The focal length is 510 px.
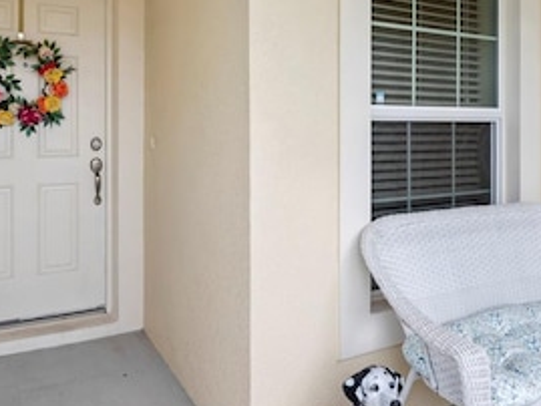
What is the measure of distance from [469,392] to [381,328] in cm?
61

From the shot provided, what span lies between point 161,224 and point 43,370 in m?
0.91

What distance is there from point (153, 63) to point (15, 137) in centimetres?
88

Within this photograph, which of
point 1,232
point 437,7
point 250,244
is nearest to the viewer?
point 250,244

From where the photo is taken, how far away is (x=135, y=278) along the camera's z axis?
3.21 m

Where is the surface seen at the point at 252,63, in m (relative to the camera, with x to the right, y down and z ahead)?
(-0.06, -0.48, 1.69)

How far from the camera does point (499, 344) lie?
5.89ft

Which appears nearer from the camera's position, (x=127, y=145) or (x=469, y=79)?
(x=469, y=79)

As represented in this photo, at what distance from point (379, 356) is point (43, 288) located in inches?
78.2

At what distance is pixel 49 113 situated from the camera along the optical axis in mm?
2910

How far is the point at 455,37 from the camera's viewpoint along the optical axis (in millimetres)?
2262

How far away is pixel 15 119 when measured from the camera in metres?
2.87

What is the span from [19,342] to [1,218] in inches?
26.8

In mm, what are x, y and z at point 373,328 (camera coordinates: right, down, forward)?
(410, 468, 2068)

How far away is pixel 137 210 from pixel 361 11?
190cm

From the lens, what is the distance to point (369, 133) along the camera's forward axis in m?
1.94

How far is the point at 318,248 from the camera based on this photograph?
1.92 m

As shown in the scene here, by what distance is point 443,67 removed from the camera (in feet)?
7.39

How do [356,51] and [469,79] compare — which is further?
[469,79]

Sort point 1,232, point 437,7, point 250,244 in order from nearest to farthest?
point 250,244 → point 437,7 → point 1,232

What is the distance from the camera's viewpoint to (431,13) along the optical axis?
218cm

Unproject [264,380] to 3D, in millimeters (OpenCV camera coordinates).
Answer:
(-10, 592, 1891)

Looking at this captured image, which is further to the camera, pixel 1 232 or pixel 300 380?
pixel 1 232
